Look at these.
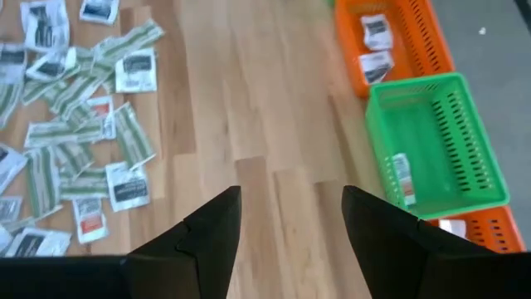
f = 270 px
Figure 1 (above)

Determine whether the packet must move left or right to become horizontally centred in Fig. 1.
right
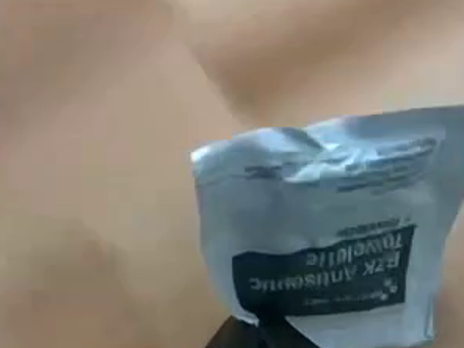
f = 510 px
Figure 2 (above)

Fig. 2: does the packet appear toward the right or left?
right
